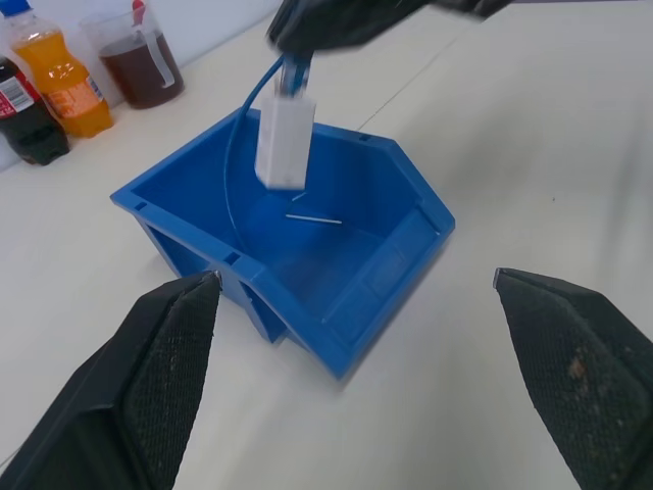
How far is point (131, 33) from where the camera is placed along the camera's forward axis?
513mm

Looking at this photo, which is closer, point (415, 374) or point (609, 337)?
point (609, 337)

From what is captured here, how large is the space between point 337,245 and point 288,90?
0.412ft

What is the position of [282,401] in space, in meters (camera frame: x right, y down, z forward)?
(-0.023, 0.081, 0.210)

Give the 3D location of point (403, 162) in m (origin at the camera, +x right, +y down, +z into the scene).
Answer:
(0.046, -0.051, 0.242)

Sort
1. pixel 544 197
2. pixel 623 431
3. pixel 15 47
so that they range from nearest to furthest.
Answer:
pixel 623 431
pixel 544 197
pixel 15 47

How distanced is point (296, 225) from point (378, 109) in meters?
0.189

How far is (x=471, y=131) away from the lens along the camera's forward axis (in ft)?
1.173

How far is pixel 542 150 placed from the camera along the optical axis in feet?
1.045

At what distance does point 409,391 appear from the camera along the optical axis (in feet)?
0.656

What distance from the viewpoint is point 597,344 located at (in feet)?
0.213

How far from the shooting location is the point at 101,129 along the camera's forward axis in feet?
1.760

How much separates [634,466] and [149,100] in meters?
0.618

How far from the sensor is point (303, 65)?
17.6 cm

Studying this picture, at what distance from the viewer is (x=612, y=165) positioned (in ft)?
0.952

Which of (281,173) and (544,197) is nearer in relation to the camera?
(281,173)

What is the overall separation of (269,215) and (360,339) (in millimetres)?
144
